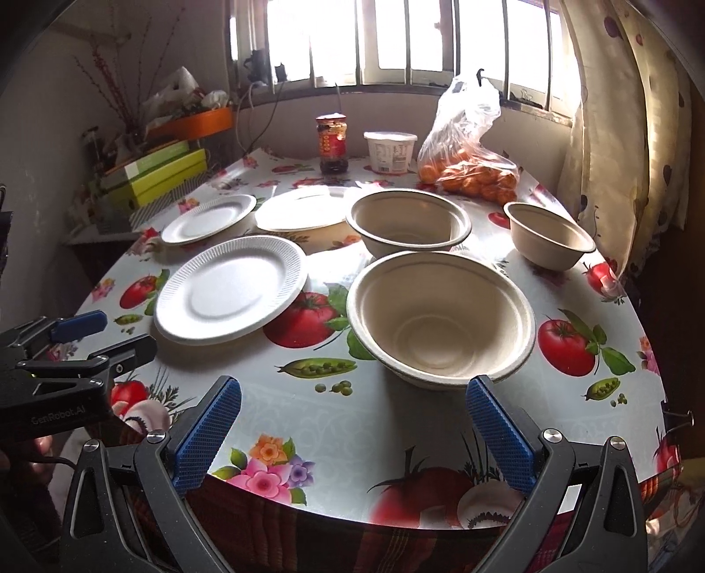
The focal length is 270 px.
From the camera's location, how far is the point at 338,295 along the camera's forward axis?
0.25 metres

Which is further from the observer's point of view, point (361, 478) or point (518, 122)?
point (518, 122)

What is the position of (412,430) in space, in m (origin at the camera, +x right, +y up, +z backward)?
(0.038, -0.082, -0.153)

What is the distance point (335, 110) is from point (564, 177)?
692 millimetres

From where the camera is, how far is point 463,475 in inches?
4.97

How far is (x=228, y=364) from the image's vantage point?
196mm

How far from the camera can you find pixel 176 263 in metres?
0.32

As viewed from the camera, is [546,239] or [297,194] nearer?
[546,239]

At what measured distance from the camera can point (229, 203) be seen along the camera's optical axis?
443 mm

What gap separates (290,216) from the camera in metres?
0.39

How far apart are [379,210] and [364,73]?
65.6cm

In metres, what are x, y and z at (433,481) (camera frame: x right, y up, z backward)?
(0.047, -0.105, -0.126)

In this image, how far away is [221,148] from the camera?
72.2cm

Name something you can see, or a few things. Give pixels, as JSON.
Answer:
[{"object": "curtain", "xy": [617, 110]}]

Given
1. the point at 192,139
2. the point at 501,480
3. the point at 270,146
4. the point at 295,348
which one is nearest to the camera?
the point at 501,480

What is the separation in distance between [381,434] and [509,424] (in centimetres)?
9.8

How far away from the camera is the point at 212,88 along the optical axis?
61.7 centimetres

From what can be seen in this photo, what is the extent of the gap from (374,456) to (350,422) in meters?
0.03
